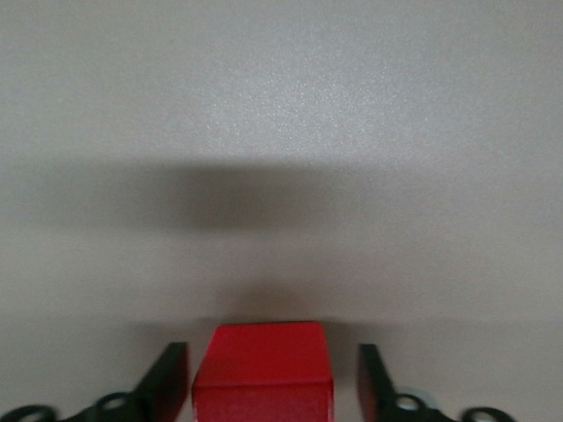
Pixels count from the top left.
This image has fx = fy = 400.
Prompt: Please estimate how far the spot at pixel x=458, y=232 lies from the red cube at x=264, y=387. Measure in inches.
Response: The vector from the spot at pixel x=458, y=232 to the red cube at x=264, y=387 has a length of 4 inches.

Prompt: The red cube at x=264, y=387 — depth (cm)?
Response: The camera is separated from the red cube at x=264, y=387 by 14 centimeters.

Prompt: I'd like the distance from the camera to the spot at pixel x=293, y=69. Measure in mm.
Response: Relative to the camera, the spot at pixel x=293, y=69 sits at a depth of 168 millimeters.

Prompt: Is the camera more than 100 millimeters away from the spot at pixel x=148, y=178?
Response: yes

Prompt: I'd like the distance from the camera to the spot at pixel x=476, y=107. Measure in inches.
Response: The range from the camera to the spot at pixel x=476, y=107 is 7 inches.

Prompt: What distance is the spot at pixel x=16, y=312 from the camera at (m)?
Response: The distance from the camera to the spot at pixel x=16, y=312 is 0.18 meters.

